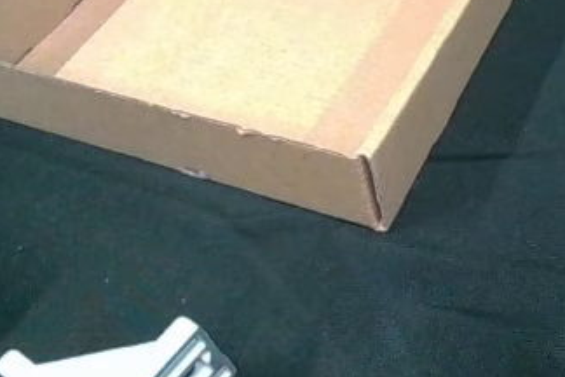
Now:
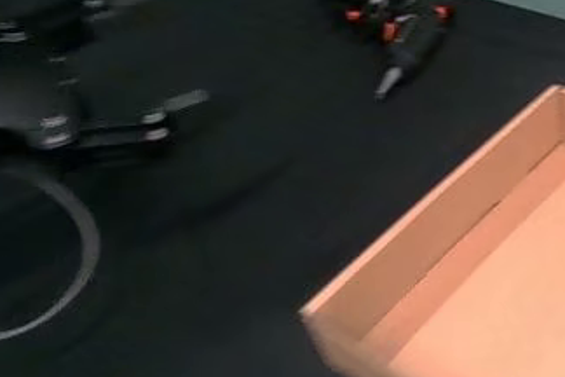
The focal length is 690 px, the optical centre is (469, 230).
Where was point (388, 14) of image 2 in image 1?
out of view
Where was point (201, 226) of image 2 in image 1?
out of view
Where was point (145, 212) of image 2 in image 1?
out of view
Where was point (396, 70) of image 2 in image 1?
out of view
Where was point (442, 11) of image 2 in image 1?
out of view
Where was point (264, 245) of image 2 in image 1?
out of view
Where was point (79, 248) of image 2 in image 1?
out of view
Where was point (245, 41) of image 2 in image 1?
out of view
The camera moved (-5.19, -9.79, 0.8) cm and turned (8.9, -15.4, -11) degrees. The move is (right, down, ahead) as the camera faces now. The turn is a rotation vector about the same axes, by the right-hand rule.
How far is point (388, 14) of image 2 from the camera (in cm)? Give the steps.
Match in image 1: out of view, so can't triangulate
Depth by eye ~ 50.5 cm
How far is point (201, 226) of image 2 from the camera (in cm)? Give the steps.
Match in image 1: out of view, so can't triangulate
Depth by eye ~ 40.8 cm
